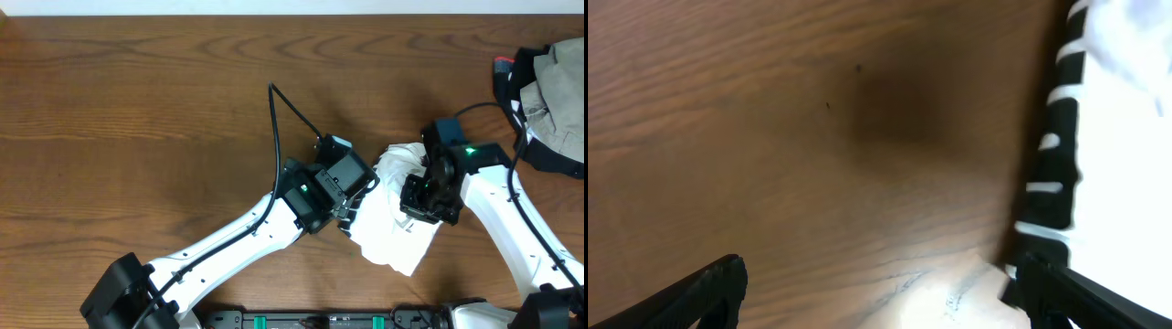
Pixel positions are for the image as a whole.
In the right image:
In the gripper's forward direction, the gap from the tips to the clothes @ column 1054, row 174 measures 10.4cm.
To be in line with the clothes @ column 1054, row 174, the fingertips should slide 11.6cm to the right.
